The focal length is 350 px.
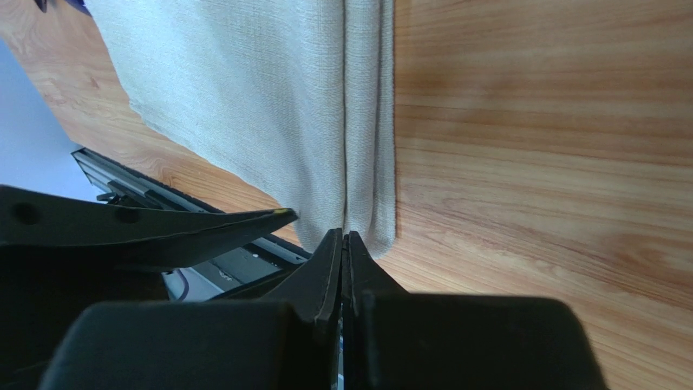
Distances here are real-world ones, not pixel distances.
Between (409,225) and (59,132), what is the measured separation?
0.793 metres

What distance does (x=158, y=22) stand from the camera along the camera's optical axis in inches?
8.48

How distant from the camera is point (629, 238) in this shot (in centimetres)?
10.7

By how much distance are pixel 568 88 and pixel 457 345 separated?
0.094 meters

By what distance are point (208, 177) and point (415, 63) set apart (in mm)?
230

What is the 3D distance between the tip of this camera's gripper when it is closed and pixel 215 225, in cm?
5.7

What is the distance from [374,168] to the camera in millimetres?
159

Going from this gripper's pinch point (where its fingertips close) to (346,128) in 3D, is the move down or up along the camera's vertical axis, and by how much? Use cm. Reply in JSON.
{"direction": "up", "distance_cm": 4.6}

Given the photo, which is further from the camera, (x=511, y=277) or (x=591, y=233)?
(x=511, y=277)

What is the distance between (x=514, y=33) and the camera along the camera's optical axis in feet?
0.319

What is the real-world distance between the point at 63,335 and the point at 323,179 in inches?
4.58

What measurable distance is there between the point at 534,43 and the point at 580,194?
4.9cm

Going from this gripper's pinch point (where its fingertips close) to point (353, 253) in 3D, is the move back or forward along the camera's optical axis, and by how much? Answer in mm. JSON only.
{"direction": "back", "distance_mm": 39}

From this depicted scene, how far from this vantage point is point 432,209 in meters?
0.153

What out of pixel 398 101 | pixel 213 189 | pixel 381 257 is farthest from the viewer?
pixel 213 189

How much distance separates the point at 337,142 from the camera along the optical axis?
0.157 metres

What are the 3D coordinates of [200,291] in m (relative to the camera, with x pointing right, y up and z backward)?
(-0.219, -0.151, -0.539)

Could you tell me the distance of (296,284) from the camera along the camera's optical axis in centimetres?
8.6

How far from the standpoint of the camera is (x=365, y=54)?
0.128 metres

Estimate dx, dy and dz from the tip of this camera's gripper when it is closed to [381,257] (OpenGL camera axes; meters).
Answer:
(0.023, -0.019, -0.048)

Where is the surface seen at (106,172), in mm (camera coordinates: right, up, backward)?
(-394, 36, -579)

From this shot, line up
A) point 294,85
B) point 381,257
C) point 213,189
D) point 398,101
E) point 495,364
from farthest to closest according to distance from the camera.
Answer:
point 213,189 > point 381,257 > point 294,85 > point 398,101 > point 495,364

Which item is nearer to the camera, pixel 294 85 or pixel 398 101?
pixel 398 101

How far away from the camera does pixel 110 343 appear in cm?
3.2

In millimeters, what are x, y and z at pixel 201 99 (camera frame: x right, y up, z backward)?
(-93, 63, -231)

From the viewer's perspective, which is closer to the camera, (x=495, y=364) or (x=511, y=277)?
(x=495, y=364)
